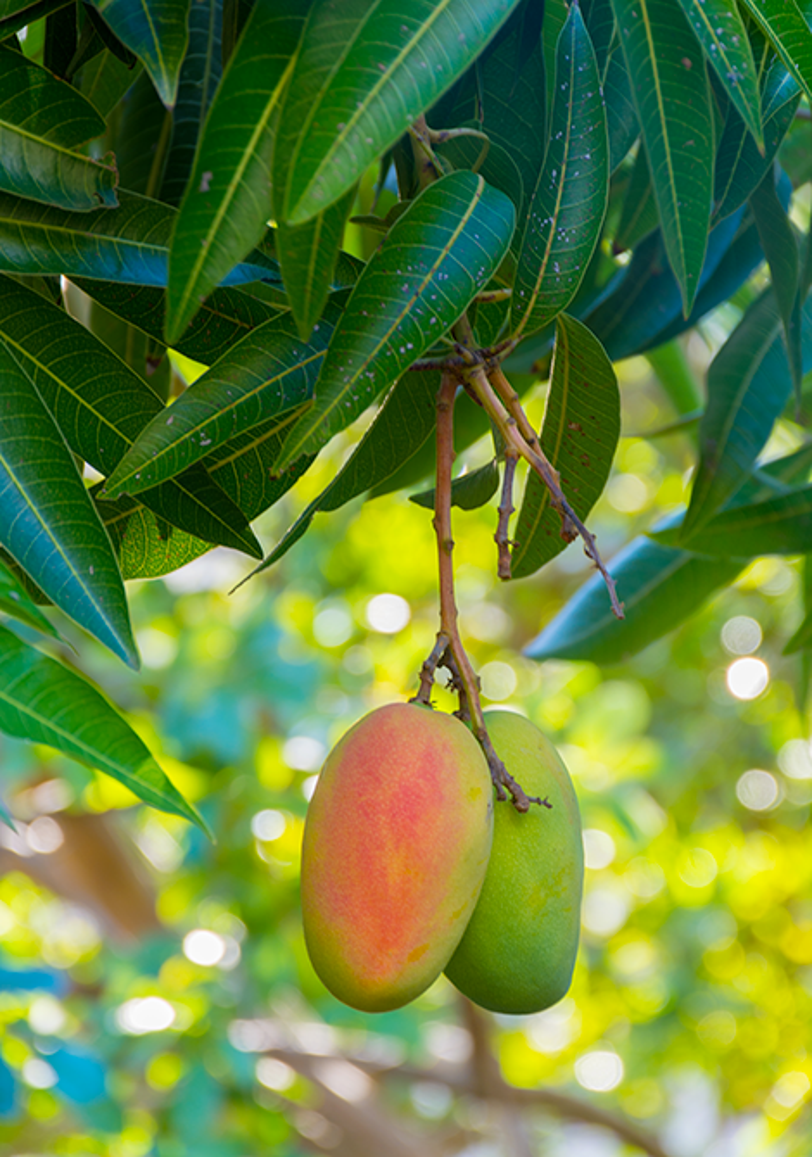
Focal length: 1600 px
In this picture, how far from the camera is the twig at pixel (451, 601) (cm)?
63.6 centimeters
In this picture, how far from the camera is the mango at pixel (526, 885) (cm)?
64.9 centimeters
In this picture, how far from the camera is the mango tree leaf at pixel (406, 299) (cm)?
57.4 centimeters
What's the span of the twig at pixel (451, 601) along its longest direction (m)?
0.170 meters
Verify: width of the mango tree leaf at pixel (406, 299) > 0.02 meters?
Yes
